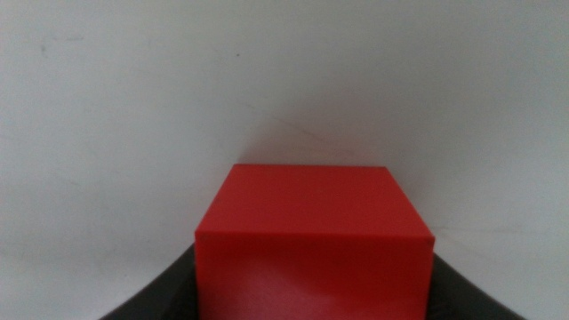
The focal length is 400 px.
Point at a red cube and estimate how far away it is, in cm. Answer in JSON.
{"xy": [313, 232], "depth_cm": 8.8}
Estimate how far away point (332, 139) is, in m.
0.129
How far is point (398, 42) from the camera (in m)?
0.124
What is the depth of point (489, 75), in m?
0.126
